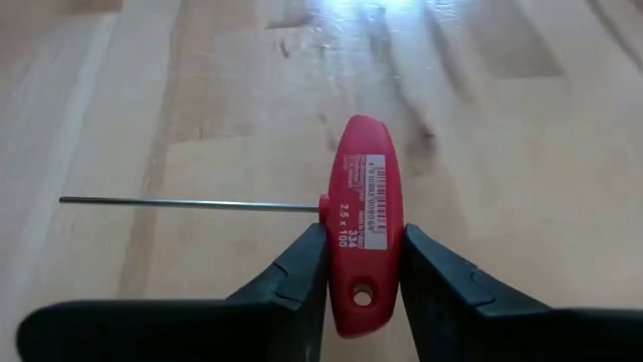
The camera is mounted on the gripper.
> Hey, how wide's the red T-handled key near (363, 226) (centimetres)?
2.3 cm
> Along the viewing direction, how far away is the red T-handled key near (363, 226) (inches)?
3.9 in
